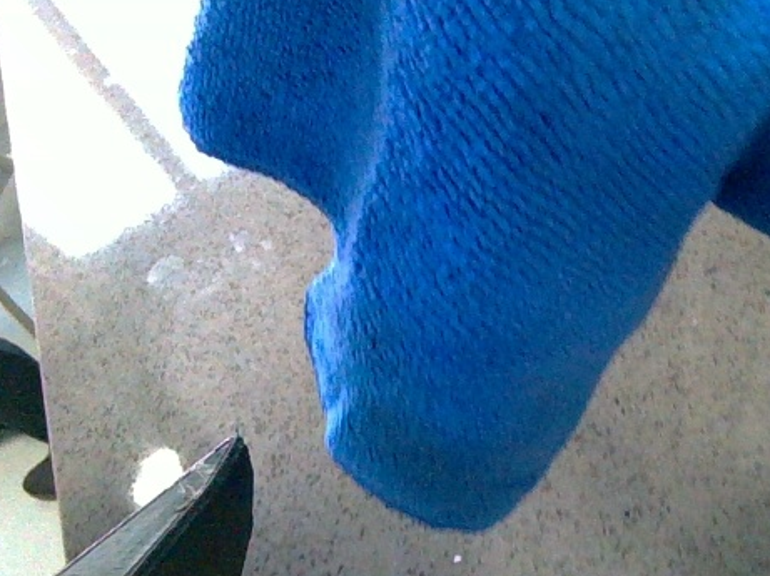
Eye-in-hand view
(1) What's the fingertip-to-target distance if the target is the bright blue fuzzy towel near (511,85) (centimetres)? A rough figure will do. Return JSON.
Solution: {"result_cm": 6}
